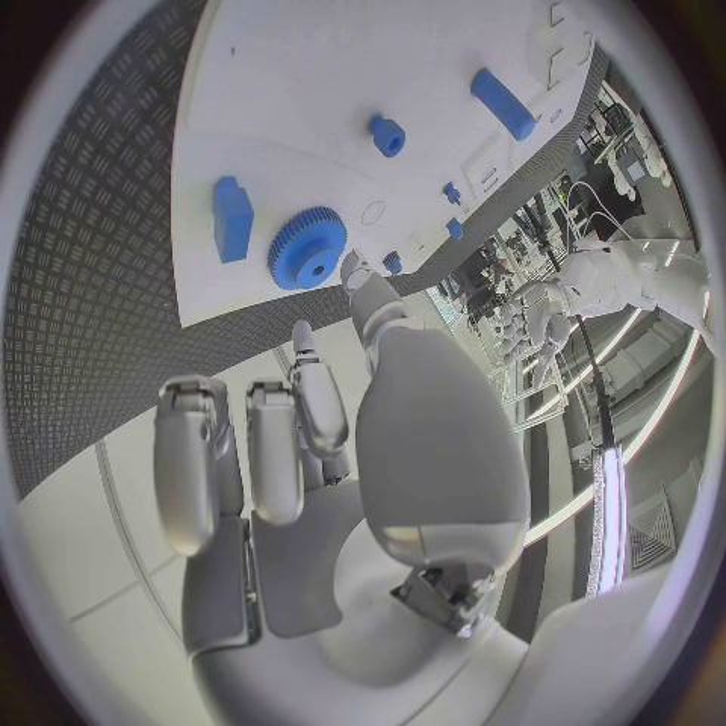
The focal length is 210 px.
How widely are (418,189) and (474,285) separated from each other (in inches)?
69.66

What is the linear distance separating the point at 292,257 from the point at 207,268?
0.053 m

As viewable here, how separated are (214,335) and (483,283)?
1914 mm

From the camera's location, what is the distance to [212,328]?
0.149 m

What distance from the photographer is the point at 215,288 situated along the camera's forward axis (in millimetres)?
112

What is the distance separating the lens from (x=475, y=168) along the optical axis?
0.504 ft

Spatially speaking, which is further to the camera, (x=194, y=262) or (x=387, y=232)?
(x=387, y=232)

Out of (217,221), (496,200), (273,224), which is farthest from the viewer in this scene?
(496,200)

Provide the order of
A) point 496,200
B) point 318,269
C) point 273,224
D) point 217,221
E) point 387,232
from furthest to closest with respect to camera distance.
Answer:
point 496,200
point 387,232
point 318,269
point 273,224
point 217,221

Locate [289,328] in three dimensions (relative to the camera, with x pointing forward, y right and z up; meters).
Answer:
(0.250, -0.086, 0.034)

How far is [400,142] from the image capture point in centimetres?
6.9

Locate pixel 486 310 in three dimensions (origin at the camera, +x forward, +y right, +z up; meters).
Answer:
(1.602, 1.153, 0.372)

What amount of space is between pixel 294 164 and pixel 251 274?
6.9 cm

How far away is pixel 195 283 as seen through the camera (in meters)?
0.098

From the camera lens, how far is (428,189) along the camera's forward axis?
0.165 meters

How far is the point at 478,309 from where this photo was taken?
5.351ft

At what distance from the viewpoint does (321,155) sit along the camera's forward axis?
0.083 meters

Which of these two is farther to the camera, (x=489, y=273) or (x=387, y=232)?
(x=489, y=273)

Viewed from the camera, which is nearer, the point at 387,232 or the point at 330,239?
the point at 330,239

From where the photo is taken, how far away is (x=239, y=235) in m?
0.068

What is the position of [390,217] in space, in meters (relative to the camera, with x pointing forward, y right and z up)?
(0.174, 0.032, 0.110)

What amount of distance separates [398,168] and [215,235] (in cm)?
12.5

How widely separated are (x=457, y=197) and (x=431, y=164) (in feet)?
0.202
